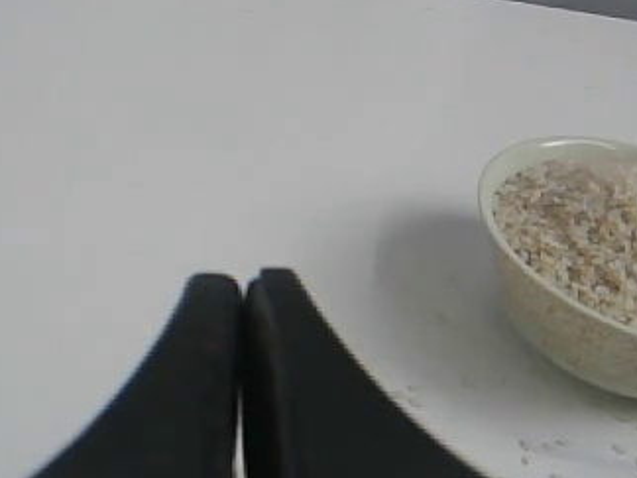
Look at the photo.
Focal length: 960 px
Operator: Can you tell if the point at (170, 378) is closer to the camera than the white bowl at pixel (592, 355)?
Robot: yes
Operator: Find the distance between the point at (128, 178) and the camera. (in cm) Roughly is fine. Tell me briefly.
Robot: Somewhere near 44 centimeters.
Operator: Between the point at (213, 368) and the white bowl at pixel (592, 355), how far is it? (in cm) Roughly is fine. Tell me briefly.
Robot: Estimated: 29 centimeters.
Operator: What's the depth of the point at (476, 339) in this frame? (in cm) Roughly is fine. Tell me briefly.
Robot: 40 centimeters.
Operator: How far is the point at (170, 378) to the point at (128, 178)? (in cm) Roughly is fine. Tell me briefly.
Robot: ~36 centimeters
